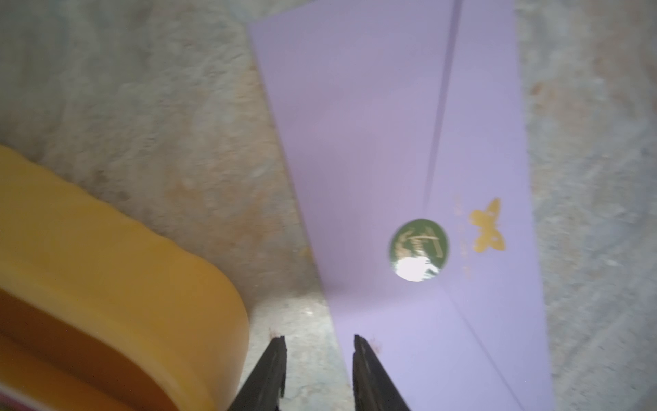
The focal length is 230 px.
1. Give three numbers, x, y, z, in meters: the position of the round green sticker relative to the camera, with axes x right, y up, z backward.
(0.049, -0.014, -0.115)
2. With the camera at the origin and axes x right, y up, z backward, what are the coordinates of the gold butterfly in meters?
(0.081, -0.002, -0.112)
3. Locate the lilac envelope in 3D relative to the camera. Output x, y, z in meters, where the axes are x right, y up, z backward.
(0.031, 0.055, -0.100)
